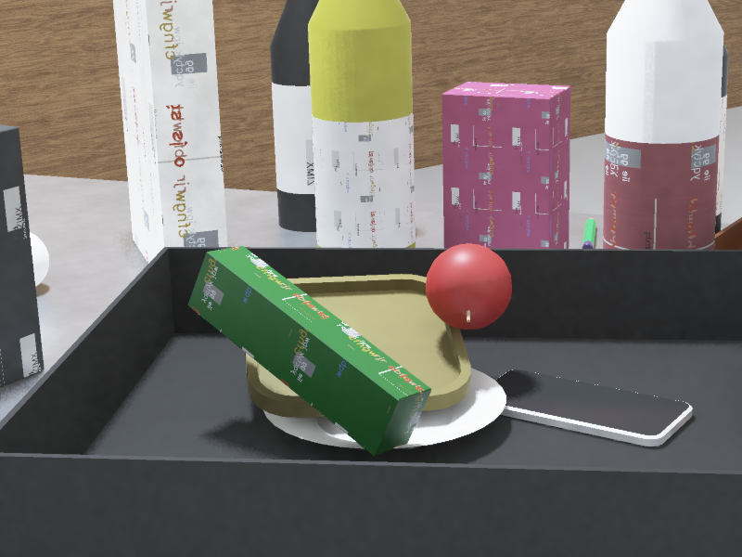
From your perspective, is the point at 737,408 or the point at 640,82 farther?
the point at 640,82

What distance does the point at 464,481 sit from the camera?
71.8 cm

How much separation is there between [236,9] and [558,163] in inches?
111.23

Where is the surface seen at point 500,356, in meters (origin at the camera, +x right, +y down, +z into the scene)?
(0.098, 0.060, 1.070)

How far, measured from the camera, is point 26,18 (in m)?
3.60

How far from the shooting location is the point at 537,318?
110.3 centimetres

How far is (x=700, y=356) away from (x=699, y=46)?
0.23 m

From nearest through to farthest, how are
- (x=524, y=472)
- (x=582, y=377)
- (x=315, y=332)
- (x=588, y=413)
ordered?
(x=524, y=472) < (x=315, y=332) < (x=588, y=413) < (x=582, y=377)

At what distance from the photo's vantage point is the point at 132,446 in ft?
3.05

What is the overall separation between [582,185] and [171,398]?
10.811 feet

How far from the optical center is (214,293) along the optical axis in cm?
92.4

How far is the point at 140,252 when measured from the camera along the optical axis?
1384mm

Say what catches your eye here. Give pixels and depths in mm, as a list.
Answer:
- pencil (589, 234): 1363 mm

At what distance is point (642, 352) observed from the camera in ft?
3.51

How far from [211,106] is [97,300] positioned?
199mm

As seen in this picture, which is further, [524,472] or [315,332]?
[315,332]

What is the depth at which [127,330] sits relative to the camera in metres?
1.01

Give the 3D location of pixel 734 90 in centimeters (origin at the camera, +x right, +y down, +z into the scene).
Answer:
(135.9, -70.3, 526.3)
